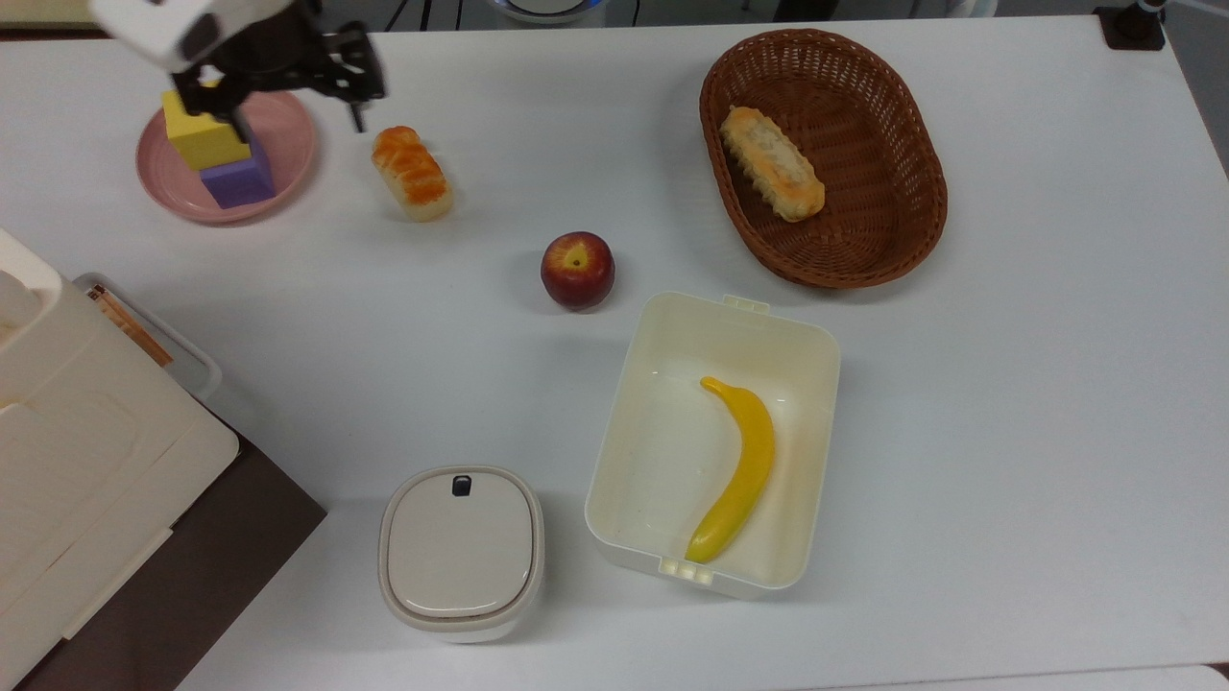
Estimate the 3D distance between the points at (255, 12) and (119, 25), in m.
0.08
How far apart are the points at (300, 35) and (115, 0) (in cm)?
11.3
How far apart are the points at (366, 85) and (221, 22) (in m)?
0.15
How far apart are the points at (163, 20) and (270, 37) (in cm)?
7.6
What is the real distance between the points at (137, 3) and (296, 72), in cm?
12.9
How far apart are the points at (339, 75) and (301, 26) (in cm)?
7.9
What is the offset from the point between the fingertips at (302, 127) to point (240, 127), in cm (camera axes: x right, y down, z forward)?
-3.9, 0.8, -3.0
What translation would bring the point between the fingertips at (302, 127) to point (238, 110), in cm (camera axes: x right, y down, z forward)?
-4.0, -0.5, -3.0
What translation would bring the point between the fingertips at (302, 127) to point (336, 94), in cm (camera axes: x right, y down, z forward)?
4.4, -1.3, -4.9
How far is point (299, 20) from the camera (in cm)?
57.6
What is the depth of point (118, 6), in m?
0.50
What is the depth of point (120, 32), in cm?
50.5
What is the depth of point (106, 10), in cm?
50.4
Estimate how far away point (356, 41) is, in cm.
62.2
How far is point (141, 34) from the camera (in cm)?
50.0
